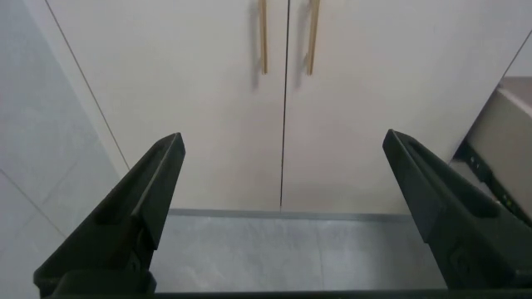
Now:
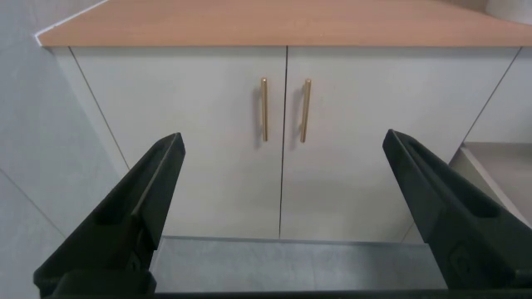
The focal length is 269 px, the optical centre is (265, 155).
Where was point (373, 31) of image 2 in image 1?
out of view
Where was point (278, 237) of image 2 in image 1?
[280, 208]
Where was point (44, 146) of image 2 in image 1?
out of view
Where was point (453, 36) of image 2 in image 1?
out of view
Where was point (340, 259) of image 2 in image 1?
[349, 236]
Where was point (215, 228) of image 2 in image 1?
[208, 198]
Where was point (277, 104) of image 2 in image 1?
[279, 23]
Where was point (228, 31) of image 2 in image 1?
out of view
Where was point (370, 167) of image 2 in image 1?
[388, 113]
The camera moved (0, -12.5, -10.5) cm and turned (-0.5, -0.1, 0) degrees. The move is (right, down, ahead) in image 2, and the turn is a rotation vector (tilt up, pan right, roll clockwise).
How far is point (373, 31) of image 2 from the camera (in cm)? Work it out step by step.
Match in image 1: out of view, so can't triangulate
Depth by eye: about 48.9 cm
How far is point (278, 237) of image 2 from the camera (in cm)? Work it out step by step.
Match in image 1: (280, 208)
Lens distortion: small
Without the rotation = (280, 208) rotated by (0.5, 0.1, 0) degrees = (280, 206)
Parallax in y = 206 - 237 = -31 px
Pixels from centre = 206 - 155 = 51 px
Depth = (focal length * move down - pixels from centre * move ahead) / parallax = (269 * (-12.5) - 51 * (-10.5)) / (-31) = (-3362.5 - (-535.5)) / (-31) = -2827 / (-31) = 91.2 cm
